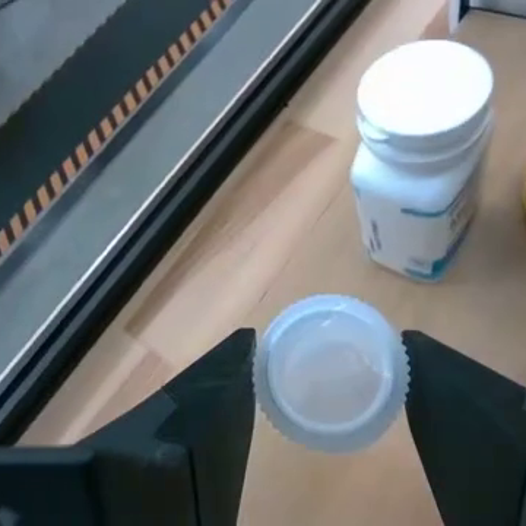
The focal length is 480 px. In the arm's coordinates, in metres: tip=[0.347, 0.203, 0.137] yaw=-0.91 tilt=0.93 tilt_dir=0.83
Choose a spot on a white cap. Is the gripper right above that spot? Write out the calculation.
White cap: pixel (332, 363)
Where the gripper would land: (330, 350)
Error right in the picture ~ 0.002 m
Error up in the picture ~ -0.007 m
Picture right, in the arm's axes = (cos(yaw), sin(yaw)) = (cos(-0.91), sin(-0.91)) = (0.614, -0.790)
Picture up, in the arm's axes = (-sin(yaw), cos(yaw)) = (0.790, 0.614)
Move = error right * picture right + error up * picture up = 0.002 * (0.614, -0.790) + (-0.007) * (0.790, 0.614) = (-0.004, -0.006) m
Goal = tip + move = (0.347, 0.203) + (-0.004, -0.006) = (0.343, 0.197) m
Distance to move = sqrt((-0.004)**2 + (-0.006)**2) = 0.007 m
Lined up (within 0.02 m)? 0.007 < 0.02, so yes
